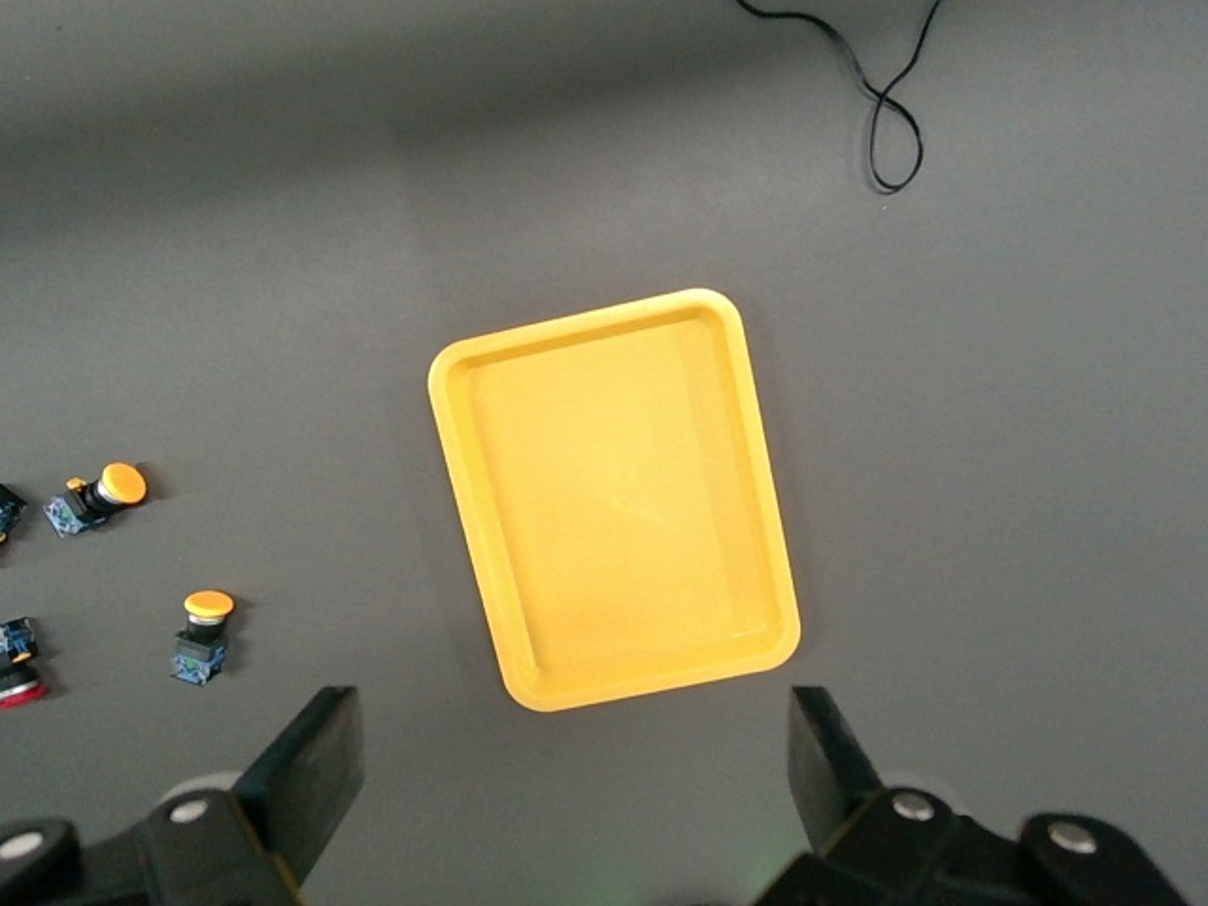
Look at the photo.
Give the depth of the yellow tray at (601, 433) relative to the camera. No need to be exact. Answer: About 64 centimetres from the camera.
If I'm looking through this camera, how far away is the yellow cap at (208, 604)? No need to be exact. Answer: The depth is 66 centimetres.
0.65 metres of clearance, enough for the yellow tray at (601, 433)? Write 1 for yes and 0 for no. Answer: 1
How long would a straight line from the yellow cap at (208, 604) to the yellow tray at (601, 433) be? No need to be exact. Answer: About 39 centimetres, straight-line.
